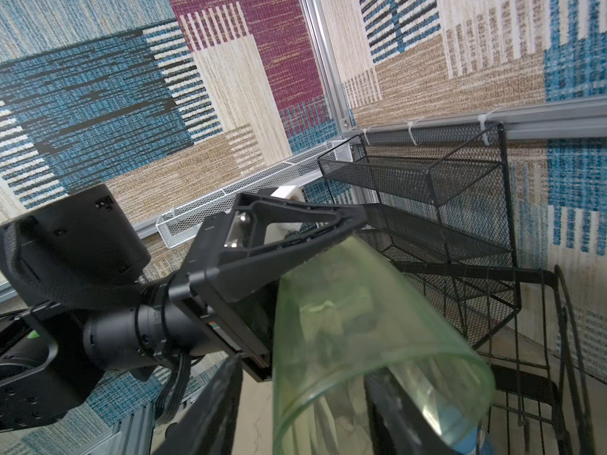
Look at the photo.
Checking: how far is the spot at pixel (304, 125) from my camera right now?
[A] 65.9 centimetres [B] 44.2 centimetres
A

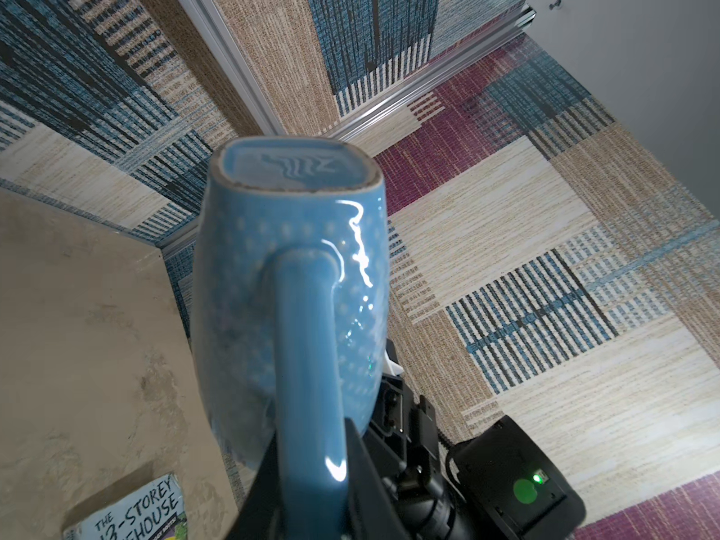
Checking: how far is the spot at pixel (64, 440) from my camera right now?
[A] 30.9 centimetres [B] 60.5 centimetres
A

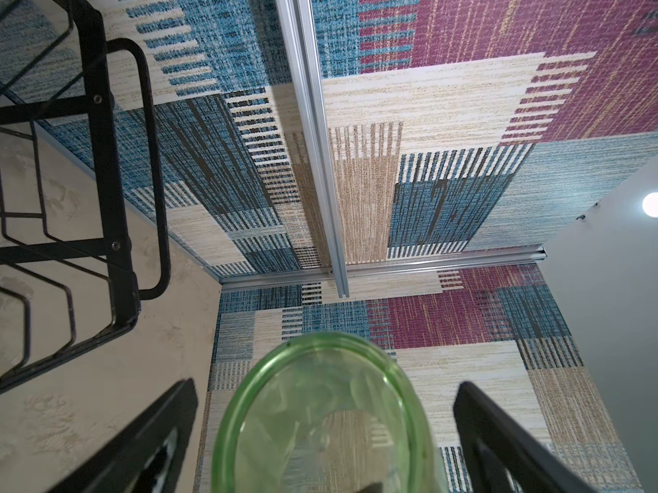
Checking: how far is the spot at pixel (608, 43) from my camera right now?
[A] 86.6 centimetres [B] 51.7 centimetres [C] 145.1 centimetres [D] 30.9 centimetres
D

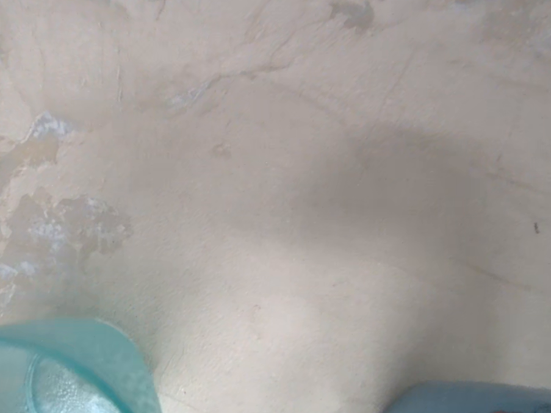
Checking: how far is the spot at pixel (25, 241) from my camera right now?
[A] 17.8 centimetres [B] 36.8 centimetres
A

